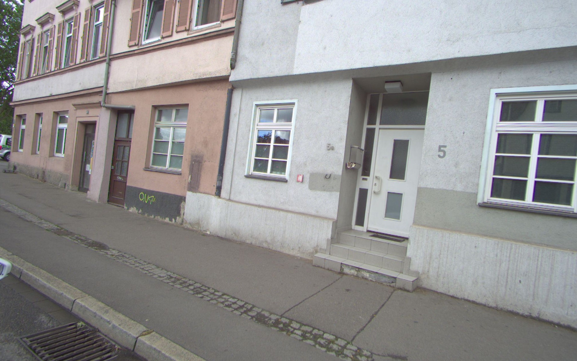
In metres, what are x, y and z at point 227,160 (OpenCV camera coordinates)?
(-1.52, -0.66, 7.17)

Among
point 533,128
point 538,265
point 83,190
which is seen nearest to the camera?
point 538,265

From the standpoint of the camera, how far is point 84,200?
981 cm

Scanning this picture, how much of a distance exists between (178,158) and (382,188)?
553 cm

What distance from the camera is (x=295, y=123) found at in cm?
619

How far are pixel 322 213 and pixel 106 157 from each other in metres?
7.94

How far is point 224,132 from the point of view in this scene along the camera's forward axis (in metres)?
7.05

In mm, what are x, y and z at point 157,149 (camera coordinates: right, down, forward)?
(-3938, -1125, 8823)

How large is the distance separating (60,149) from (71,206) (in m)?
5.86

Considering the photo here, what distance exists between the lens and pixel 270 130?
22.0ft

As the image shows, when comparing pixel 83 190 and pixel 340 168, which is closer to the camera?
pixel 340 168

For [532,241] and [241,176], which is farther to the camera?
[241,176]

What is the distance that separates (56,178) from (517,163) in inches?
580

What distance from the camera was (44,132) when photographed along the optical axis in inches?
510

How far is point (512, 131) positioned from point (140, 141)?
8.93 m

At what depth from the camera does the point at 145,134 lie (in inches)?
342

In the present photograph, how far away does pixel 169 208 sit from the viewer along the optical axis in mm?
8003

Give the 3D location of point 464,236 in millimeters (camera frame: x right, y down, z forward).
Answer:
(2580, 683, 4371)

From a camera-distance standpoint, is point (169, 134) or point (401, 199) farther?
point (169, 134)

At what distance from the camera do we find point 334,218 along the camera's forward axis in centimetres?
564

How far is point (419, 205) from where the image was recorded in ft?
16.0

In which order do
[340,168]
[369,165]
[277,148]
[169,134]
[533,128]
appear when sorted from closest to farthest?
1. [533,128]
2. [340,168]
3. [277,148]
4. [369,165]
5. [169,134]

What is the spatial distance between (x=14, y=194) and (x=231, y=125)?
297 inches
